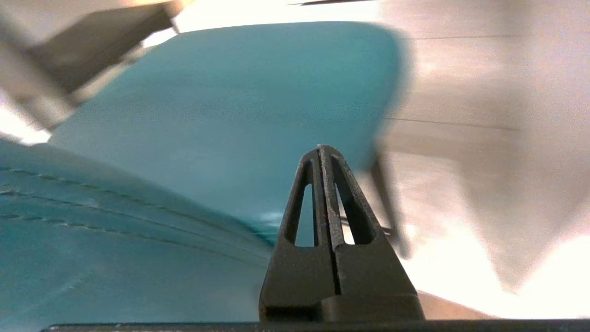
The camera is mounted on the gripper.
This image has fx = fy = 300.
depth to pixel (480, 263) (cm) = 71.0
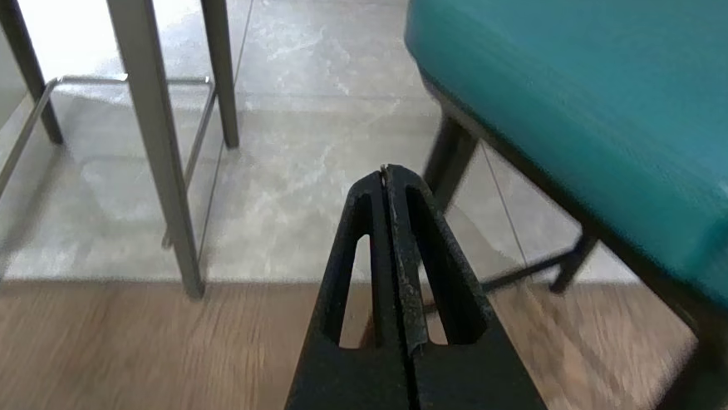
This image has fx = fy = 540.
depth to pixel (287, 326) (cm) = 88.8
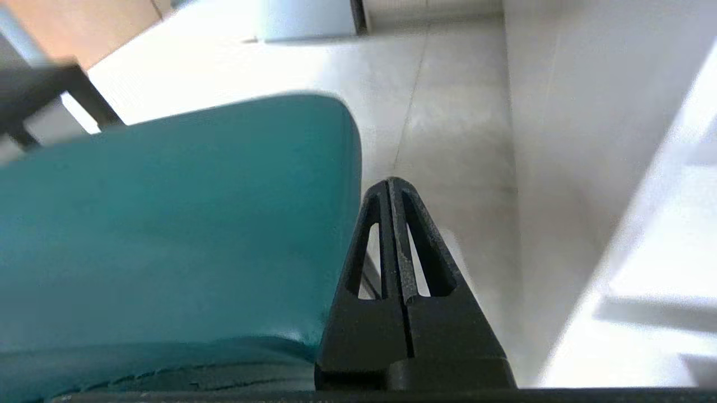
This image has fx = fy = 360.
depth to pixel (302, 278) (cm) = 19.5
